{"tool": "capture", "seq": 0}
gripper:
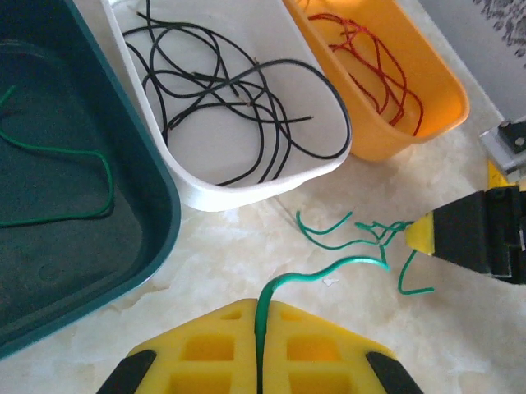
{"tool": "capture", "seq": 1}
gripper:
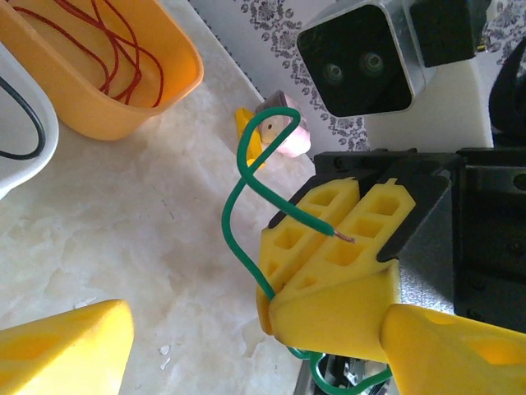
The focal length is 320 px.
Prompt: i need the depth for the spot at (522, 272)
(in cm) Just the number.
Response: 11.1

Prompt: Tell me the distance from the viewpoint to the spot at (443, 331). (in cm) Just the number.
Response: 7.2

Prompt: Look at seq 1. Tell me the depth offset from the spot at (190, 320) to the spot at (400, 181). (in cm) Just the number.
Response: -16.6

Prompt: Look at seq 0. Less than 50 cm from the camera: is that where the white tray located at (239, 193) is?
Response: Yes

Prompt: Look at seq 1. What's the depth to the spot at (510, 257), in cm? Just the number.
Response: 11.3

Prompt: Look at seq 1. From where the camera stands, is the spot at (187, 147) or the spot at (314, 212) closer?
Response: spot at (314, 212)

